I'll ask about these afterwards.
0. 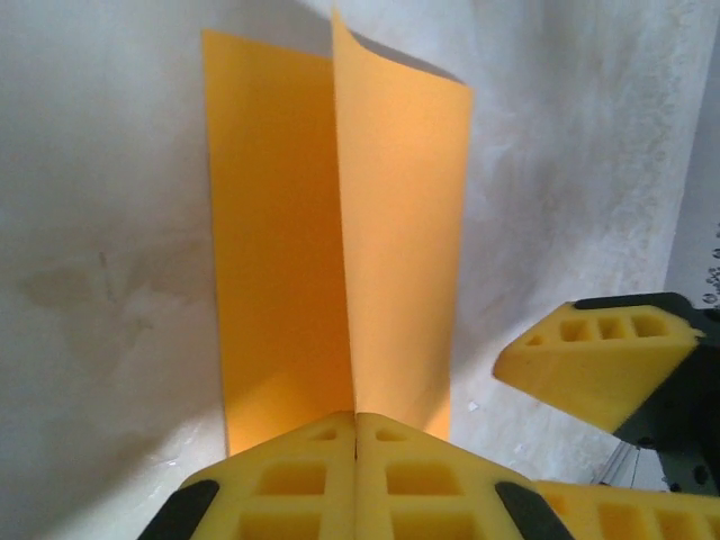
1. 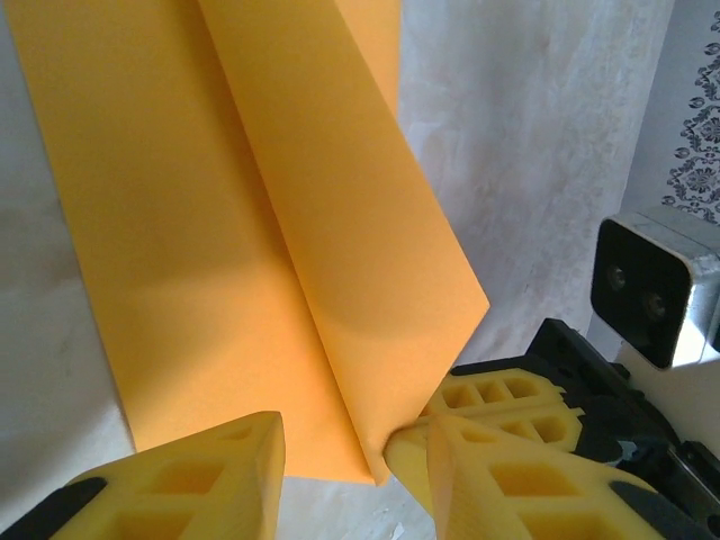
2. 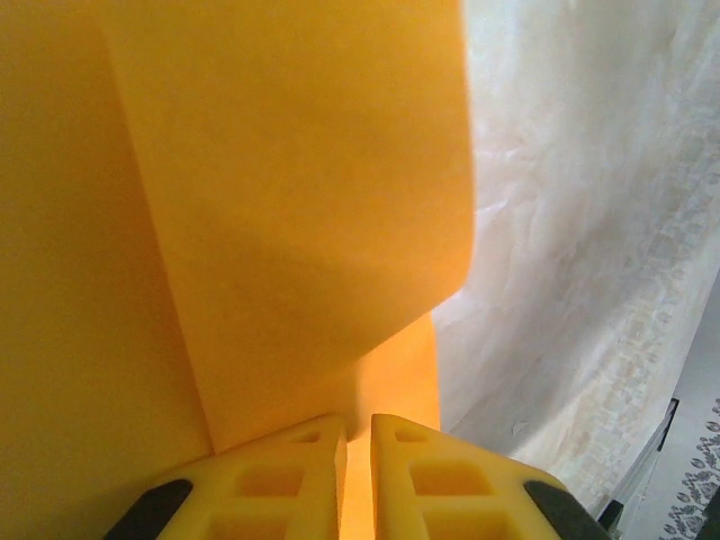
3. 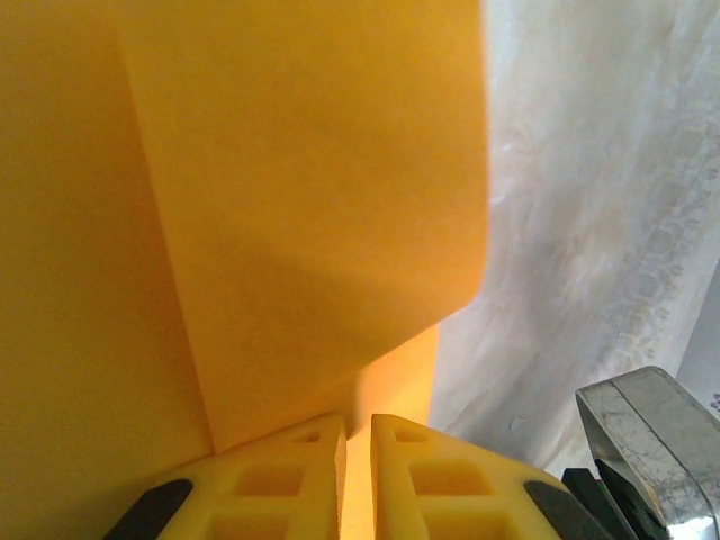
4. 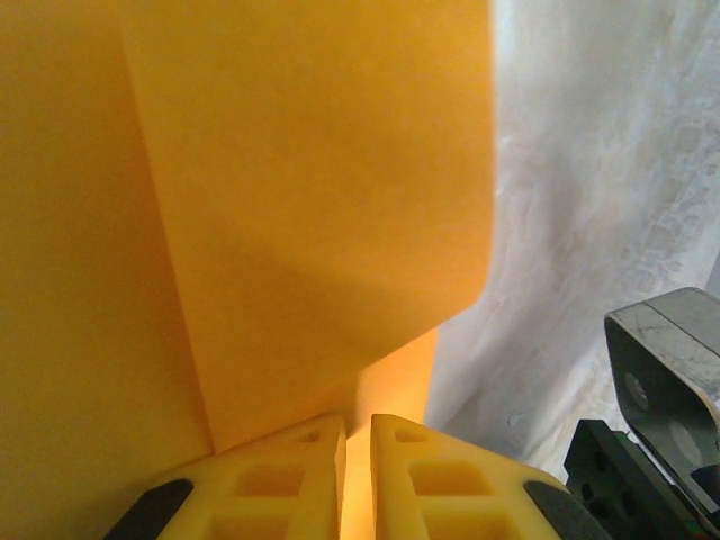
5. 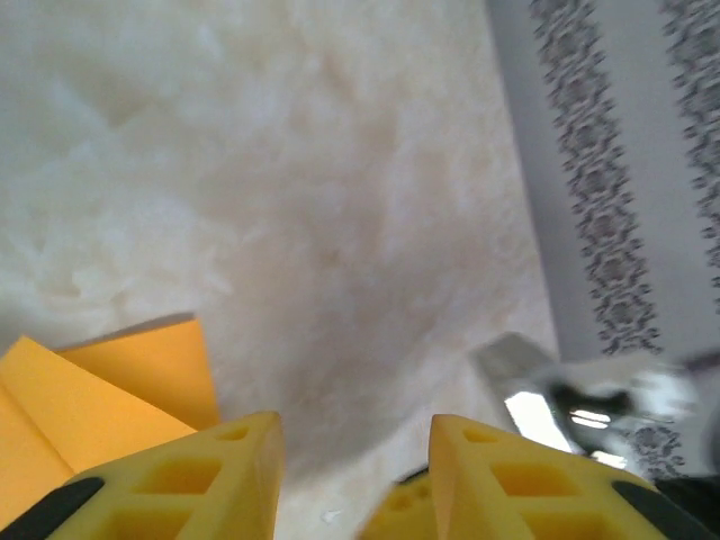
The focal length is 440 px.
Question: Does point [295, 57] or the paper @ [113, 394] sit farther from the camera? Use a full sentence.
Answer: Looking at point [295, 57] and the paper @ [113, 394], the one further back is point [295, 57].

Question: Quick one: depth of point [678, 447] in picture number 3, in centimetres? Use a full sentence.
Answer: The distance from the camera to point [678, 447] in picture number 3 comes out to 9.8 cm.

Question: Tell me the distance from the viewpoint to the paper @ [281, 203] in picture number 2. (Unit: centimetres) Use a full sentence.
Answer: The range from the camera to the paper @ [281, 203] in picture number 2 is 6.5 cm.

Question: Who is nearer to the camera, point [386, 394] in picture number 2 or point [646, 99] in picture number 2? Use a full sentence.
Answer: In the depth comparison of point [386, 394] in picture number 2 and point [646, 99] in picture number 2, the closer one is point [386, 394] in picture number 2.

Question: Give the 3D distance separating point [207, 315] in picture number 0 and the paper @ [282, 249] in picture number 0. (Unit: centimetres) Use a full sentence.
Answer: Going straight from point [207, 315] in picture number 0 to the paper @ [282, 249] in picture number 0 covers 2.3 cm.

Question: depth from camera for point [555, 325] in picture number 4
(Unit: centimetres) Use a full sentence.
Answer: Along the camera's viewing axis, point [555, 325] in picture number 4 is 17.0 cm out.

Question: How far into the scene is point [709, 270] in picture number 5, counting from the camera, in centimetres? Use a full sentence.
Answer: Looking through the camera, point [709, 270] in picture number 5 is about 51.9 cm away.

